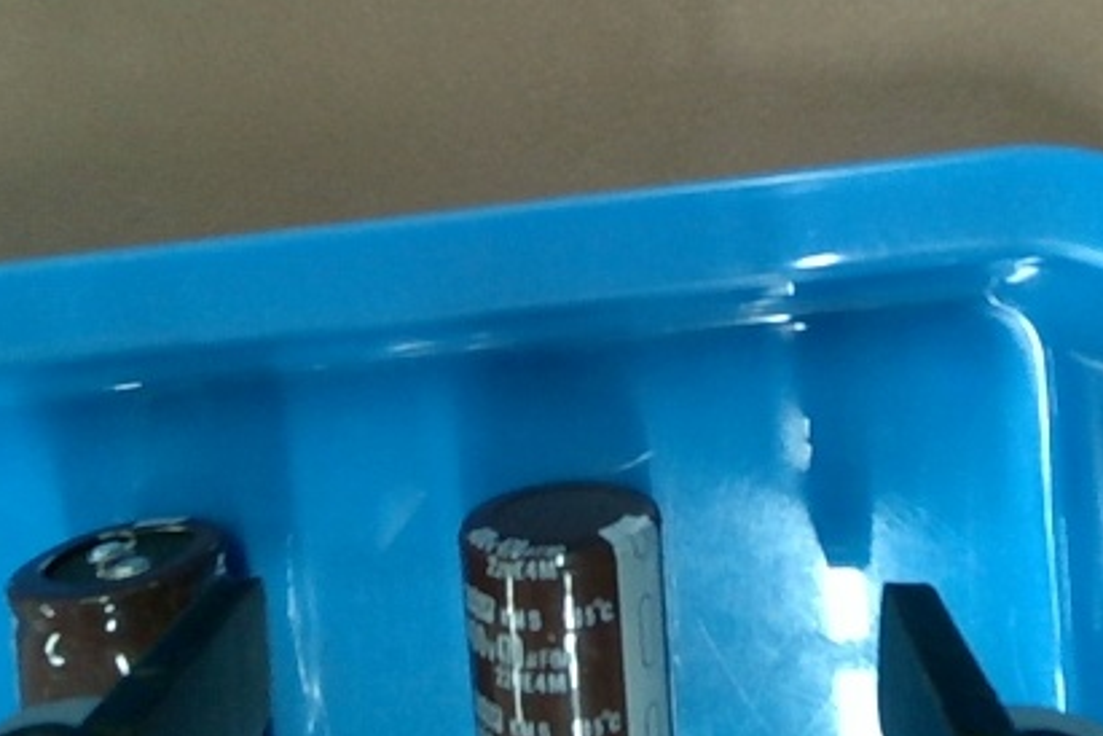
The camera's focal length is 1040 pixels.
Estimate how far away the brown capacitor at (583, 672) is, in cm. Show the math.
True size ≈ 2.9 cm
Edges: (469, 681), (670, 666)
Size in the image = √((670 − 469)² + (681 − 666)²) = 202 px
Distance = focal length × true size / size in the image = 1040 × 2.9 / 202 = 14.9 cm
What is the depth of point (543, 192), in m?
0.164
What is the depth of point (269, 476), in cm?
17.0
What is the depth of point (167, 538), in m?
0.163
